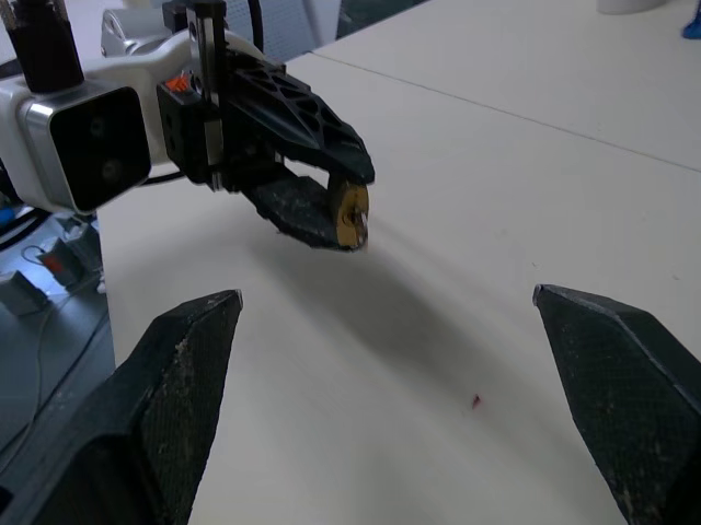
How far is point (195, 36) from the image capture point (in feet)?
0.523

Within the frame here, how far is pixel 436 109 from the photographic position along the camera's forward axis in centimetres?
42.5

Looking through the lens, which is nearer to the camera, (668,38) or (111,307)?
(111,307)

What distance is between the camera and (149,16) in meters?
0.201

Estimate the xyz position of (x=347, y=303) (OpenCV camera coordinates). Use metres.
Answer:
(-0.001, 0.025, 0.262)

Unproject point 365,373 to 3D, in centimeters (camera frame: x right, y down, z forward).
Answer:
(0.8, 5.8, 22.3)

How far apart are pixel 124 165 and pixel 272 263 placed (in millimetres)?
156

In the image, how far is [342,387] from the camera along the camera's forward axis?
0.219 meters

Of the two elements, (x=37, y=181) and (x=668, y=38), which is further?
(x=668, y=38)

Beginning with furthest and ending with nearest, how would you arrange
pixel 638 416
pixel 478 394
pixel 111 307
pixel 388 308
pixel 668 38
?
pixel 668 38 → pixel 111 307 → pixel 388 308 → pixel 478 394 → pixel 638 416

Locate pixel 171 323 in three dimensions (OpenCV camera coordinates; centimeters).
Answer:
(-3.2, 1.1, 7.6)

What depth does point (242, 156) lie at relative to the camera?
7.16 inches

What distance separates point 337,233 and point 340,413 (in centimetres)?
10.1

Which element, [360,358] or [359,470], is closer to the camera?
[359,470]

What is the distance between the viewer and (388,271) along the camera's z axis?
0.273m

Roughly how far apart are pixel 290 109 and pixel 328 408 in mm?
141

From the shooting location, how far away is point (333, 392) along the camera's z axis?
21.9 centimetres

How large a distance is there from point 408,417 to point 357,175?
0.120 metres

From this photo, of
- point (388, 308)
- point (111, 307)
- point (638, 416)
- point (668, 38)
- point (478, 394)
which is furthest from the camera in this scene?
point (668, 38)

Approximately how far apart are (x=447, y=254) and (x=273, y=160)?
0.132m

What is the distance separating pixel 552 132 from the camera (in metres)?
0.347

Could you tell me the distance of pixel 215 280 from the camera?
31.0 centimetres

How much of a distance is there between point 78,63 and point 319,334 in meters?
0.170
